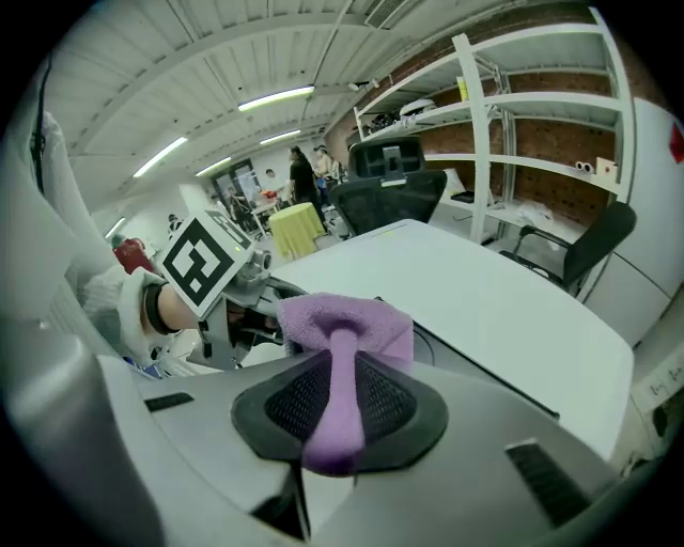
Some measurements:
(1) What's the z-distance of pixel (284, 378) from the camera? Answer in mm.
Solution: about 65 millimetres
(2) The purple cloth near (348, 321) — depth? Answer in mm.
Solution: about 102 millimetres
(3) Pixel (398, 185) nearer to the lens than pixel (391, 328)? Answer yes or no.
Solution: no
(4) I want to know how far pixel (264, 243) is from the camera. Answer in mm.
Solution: about 3355 millimetres
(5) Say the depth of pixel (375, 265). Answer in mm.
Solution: about 429 millimetres
